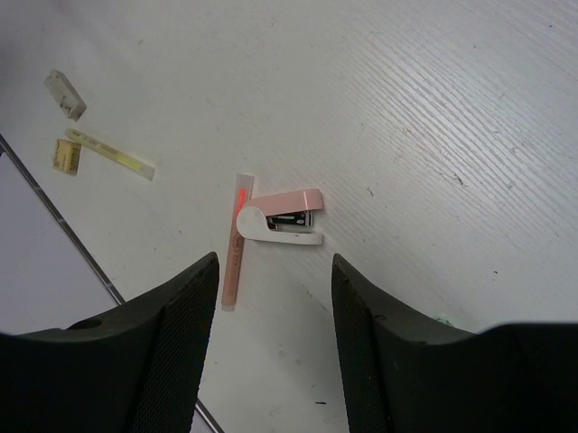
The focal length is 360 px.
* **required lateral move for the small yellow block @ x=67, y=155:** Left
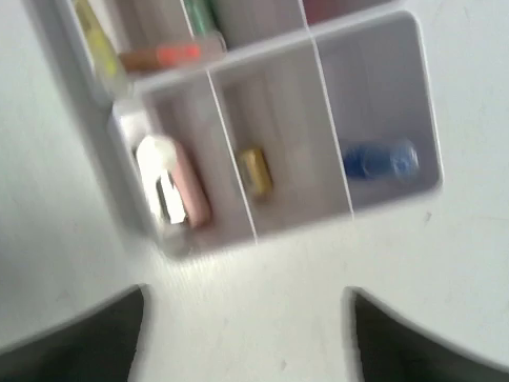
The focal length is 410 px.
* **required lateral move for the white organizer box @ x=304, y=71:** Right
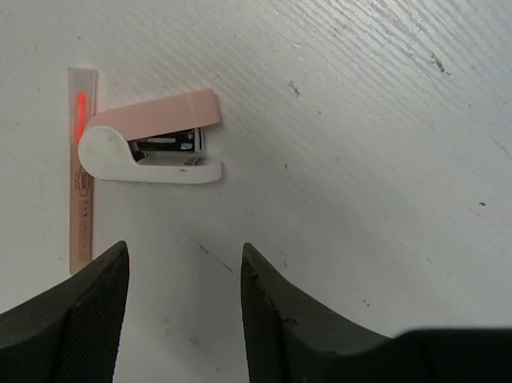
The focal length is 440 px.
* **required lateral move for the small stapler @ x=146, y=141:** Left
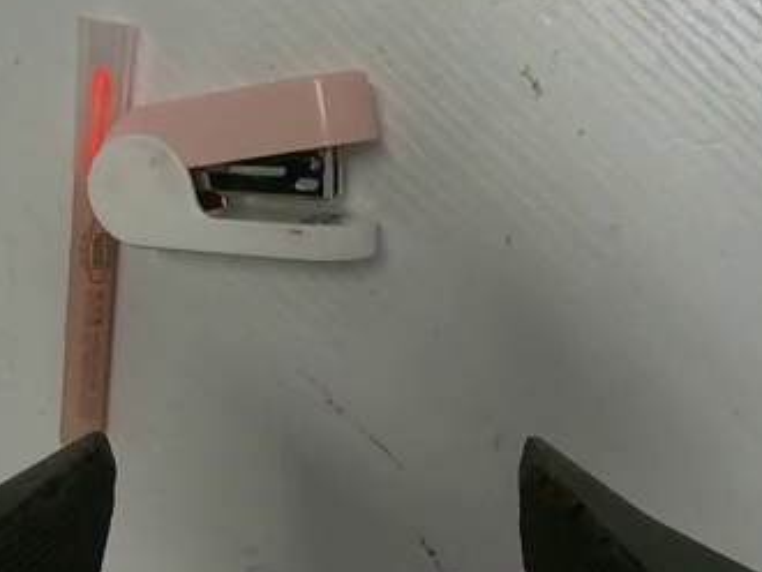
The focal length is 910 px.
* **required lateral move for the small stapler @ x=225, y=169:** Left
